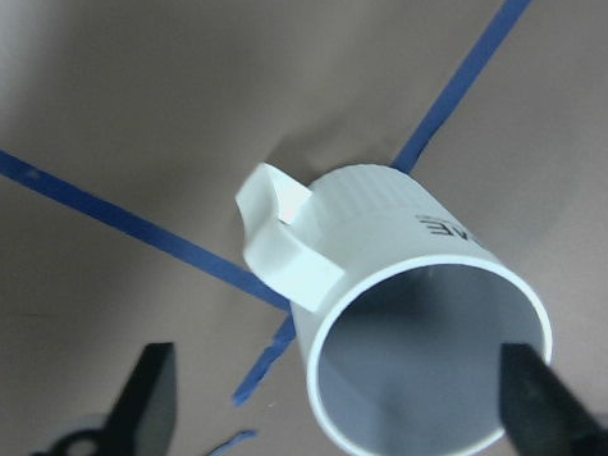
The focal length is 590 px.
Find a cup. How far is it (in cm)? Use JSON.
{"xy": [430, 350], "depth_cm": 25.0}
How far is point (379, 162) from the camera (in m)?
0.275
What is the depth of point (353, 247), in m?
0.199
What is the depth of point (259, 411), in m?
0.310
